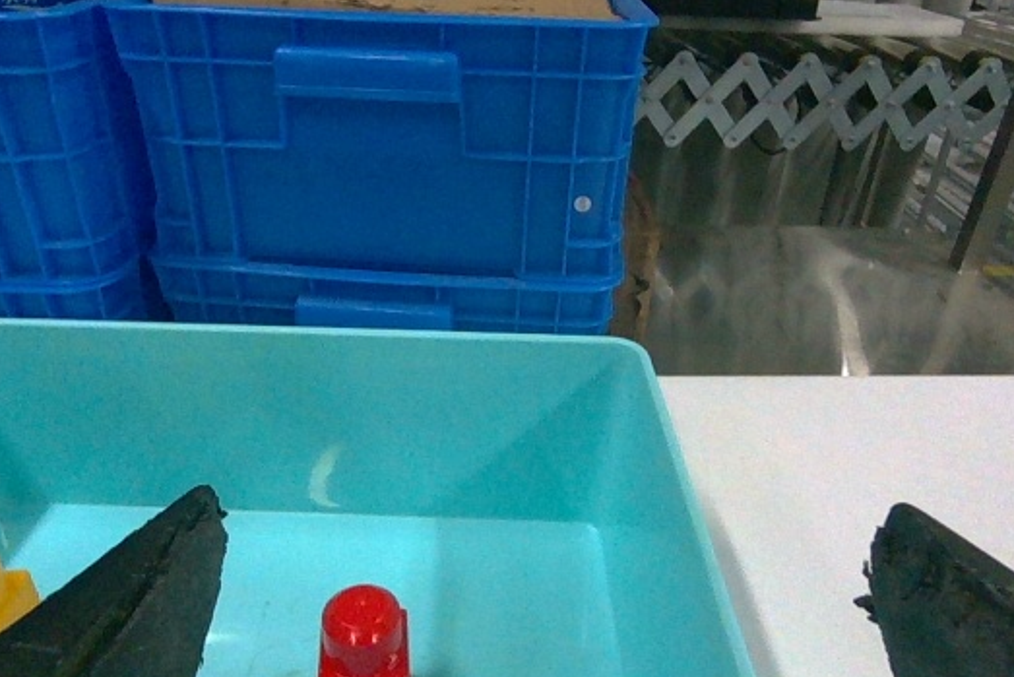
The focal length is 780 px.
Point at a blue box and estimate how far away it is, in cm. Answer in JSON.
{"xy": [497, 480], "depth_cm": 36.8}
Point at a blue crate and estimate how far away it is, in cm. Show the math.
Pixel: (338, 140)
Opposite edges: (150, 147), (630, 120)
Size in the image = sqrt((630 - 150)**2 + (147 - 120)**2) = 481 px
True size ~ 29.5 cm
Depth = focal length * true size / size in the image = 780 * 29.5 / 481 = 47.8 cm
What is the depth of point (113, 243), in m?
0.489
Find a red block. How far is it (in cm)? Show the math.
Pixel: (363, 646)
Opposite edges: (319, 671), (408, 666)
Size in the image = sqrt((408 - 319)**2 + (671 - 666)**2) = 89 px
True size ~ 3.0 cm
Depth = focal length * true size / size in the image = 780 * 3.0 / 89 = 26.3 cm
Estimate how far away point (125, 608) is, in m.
0.076
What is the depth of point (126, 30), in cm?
44.1
